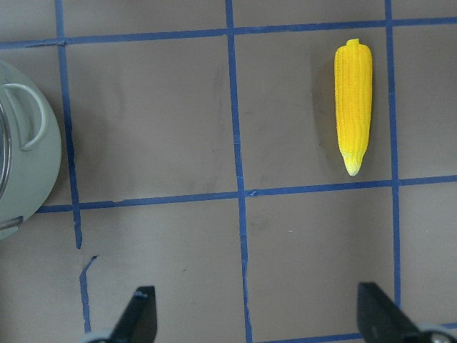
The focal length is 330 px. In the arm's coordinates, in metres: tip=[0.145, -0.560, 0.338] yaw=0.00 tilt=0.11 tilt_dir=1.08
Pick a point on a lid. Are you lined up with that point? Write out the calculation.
Lid: at (5, 137)
Where the gripper would land: (228, 210)
Offset right in the picture ≈ -0.236 m
Offset up in the picture ≈ 0.100 m
Picture right, in the arm's axes = (cos(yaw), sin(yaw)) = (cos(0.00), sin(0.00)) = (1.000, 0.000)
Picture up, in the arm's axes = (-sin(yaw), cos(yaw)) = (0.000, 1.000)
Move = offset right × picture right + offset up × picture up = -0.236 × (1.000, 0.000) + 0.100 × (0.000, 1.000) = (-0.236, 0.100) m
Goal = tip + move = (0.145, -0.560) + (-0.236, 0.100) = (-0.091, -0.460) m
Length of the move = √((-0.236)² + 0.100²) = 0.256 m
Lined up (within 0.02 m)? 0.256 ≥ 0.02, so no
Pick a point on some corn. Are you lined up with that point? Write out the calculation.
Corn: at (353, 57)
Where the gripper would land: (228, 210)
Offset right in the picture ≈ 0.170 m
Offset up in the picture ≈ 0.206 m
Picture right, in the arm's axes = (cos(yaw), sin(yaw)) = (cos(0.00), sin(0.00)) = (1.000, 0.000)
Picture up, in the arm's axes = (-sin(yaw), cos(yaw)) = (0.000, 1.000)
Move = offset right × picture right + offset up × picture up = 0.170 × (1.000, 0.000) + 0.206 × (0.000, 1.000) = (0.170, 0.206) m
Goal = tip + move = (0.145, -0.560) + (0.170, 0.206) = (0.315, -0.354) m
Length of the move = √(0.170² + 0.206²) = 0.267 m
Lined up (within 0.02 m)? 0.267 ≥ 0.02, so no
